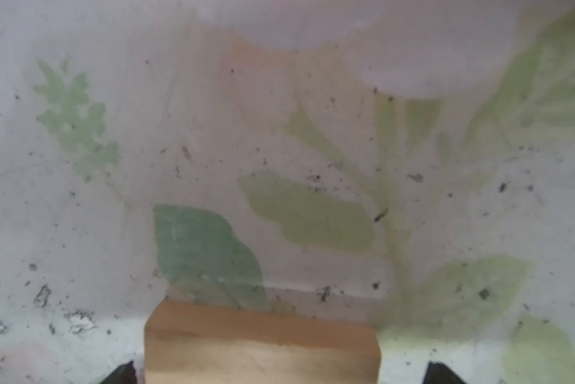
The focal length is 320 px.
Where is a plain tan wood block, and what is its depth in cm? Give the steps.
Location: (297, 364)
Edges: (145, 344), (378, 374)
Size in the image = sqrt((378 - 145)**2 + (374 - 344)**2) = 235 px
Physical size ~ 7.4 cm
Depth = focal length * physical size / size in the image = 320 * 7.4 / 235 = 10.1 cm
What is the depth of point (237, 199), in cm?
10.3
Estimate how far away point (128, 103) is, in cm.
9.8
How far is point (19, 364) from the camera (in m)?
0.126
